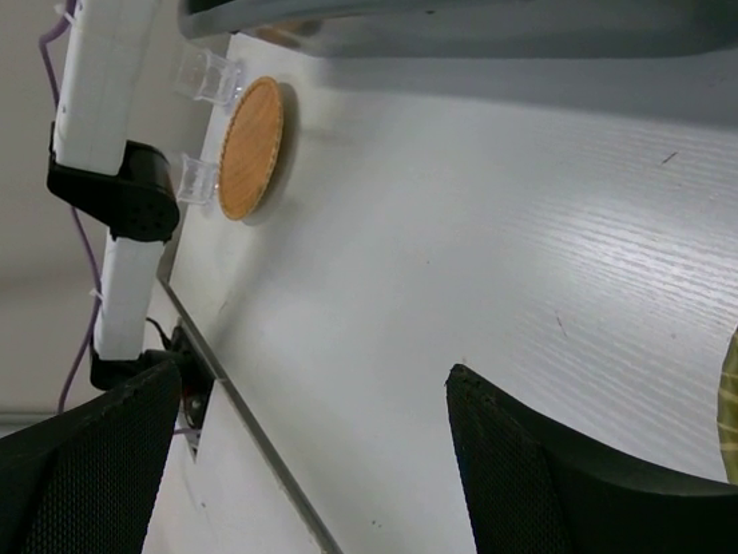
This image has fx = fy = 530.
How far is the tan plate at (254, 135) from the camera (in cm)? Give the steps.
Physical size: about 17.8 cm
Opposite edges: (232, 220), (268, 77)
Apparent size = sqrt((268 - 232)^2 + (220 - 77)^2) = 147 px
Depth = focal length * physical size / apparent size = 530 * 17.8 / 147 = 64.2 cm
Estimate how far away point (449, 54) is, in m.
0.38
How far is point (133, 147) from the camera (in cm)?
53.2
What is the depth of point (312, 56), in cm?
58.8
